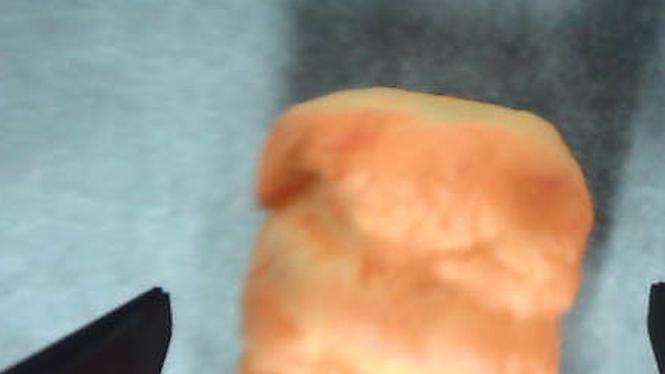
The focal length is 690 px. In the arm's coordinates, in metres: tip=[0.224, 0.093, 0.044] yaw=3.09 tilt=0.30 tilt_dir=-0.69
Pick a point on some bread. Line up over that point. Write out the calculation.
Bread: pixel (412, 299)
Going straight down, the gripper lands at: (414, 307)
Gap right in the picture: about 0.004 m
Gap up in the picture: about 0.009 m
Picture right, in the arm's axes = (cos(yaw), sin(yaw)) = (cos(3.09), sin(3.09)) = (-0.999, 0.052)
Picture up, in the arm's axes = (-sin(yaw), cos(yaw)) = (-0.052, -0.999)
Move = gap right * picture right + gap up * picture up = 0.004 * (-0.999, 0.052) + 0.009 * (-0.052, -0.999) = (-0.004, -0.009) m
New position = tip + move = (0.224, 0.093) + (-0.004, -0.009) = (0.220, 0.084) m
Distance to move = sqrt((-0.004)^2 + (-0.009)^2) = 0.010 m
Lined up to begin with (within 0.02 m)? 0.010 < 0.02, so yes
